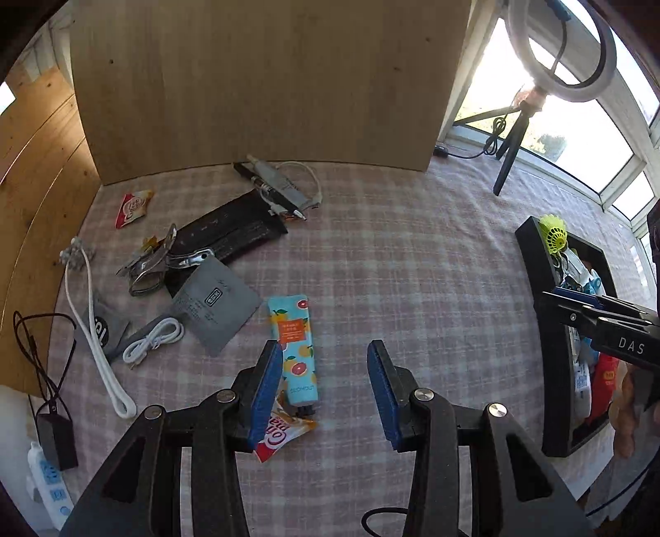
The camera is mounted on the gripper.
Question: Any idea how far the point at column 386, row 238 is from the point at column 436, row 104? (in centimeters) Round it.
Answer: 20 centimeters

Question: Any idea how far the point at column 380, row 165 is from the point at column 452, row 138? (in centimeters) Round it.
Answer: 22 centimeters

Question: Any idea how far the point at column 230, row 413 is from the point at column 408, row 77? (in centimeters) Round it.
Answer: 35 centimeters

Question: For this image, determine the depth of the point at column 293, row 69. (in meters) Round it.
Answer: 0.21 meters

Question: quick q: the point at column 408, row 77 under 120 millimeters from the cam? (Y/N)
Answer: N

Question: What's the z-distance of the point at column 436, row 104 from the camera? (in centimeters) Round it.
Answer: 25 centimeters

